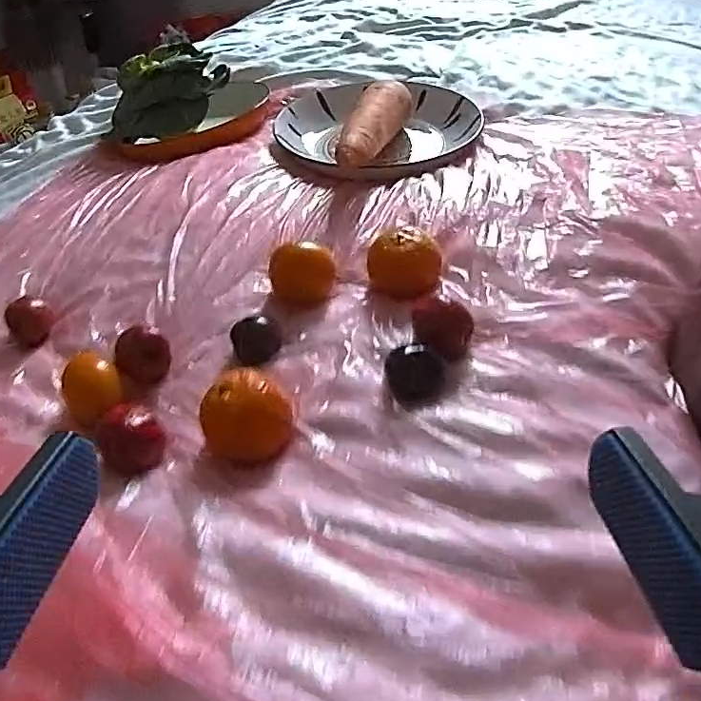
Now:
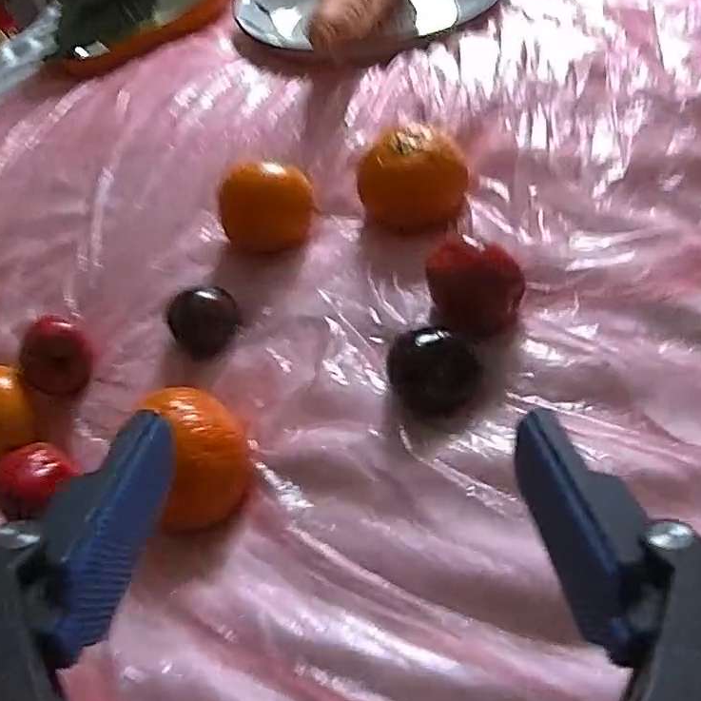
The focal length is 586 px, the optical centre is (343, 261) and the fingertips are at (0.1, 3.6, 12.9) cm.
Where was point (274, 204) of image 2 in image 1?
[311, 269]
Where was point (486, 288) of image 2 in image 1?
[448, 329]
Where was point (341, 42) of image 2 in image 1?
[359, 164]
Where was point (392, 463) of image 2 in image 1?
[387, 421]
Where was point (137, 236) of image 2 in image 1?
[203, 282]
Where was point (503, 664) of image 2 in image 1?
[457, 529]
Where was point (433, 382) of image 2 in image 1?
[414, 379]
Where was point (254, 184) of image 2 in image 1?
[299, 254]
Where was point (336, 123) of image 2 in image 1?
[352, 221]
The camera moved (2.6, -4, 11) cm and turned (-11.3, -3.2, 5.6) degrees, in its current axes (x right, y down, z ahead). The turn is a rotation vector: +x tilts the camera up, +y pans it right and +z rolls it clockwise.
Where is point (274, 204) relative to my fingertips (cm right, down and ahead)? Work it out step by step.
Match in image 1: (311, 269)
Lens distortion: small
With the camera's turn undone = (311, 269) rotated by (11.3, 3.2, -5.6) degrees = (339, 154)
Disparity in x = 339 - 274 = 65 px
Pixels from centre = 339 - 343 = -4 px
Depth = (focal length * move right - pixels from centre * move ahead) / disparity = (586 * 2.6 - (-4) * 11) / 65 = (1523.6 - (-44)) / 65 = 1567.6 / 65 = 24.1 cm
Right of the camera = (x - centre x) * depth / focal length = (274 - 343) * 24.1 / 586 = -2.8 cm
Down from the camera = (y - centre y) * depth / focal length = (204 - 261) * 24.1 / 586 = -2.3 cm
From the fingertips = (right, down, depth) - fingertips = (-2.8, -2.3, 24.1) - (0.1, 3.6, 12.9) = (-2.9, -5.9, 11.2) cm
Between the fingers? no
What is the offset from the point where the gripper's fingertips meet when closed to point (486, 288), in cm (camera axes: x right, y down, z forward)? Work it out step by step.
Match in image 1: (448, 329)
Lens distortion: small
With the camera's turn undone = (448, 329) rotated by (11.3, 3.2, -5.6) degrees = (483, 201)
Disparity in y = 201 - 288 = -87 px
Pixels from centre = 201 - 261 = -60 px
Depth = (focal length * move down - pixels from centre * move ahead) / disparity = (586 * (-4) - (-60) * 11) / (-87) = (-2344 - (-660)) / (-87) = -1684 / (-87) = 19.4 cm
Right of the camera = (x - centre x) * depth / focal length = (486 - 343) * 19.4 / 586 = 4.7 cm
Down from the camera = (y - centre y) * depth / focal length = (288 - 261) * 19.4 / 586 = 0.9 cm
From the fingertips = (right, down, depth) - fingertips = (4.7, 0.9, 19.4) - (0.1, 3.6, 12.9) = (4.6, -2.7, 6.5) cm
Between the fingers? no
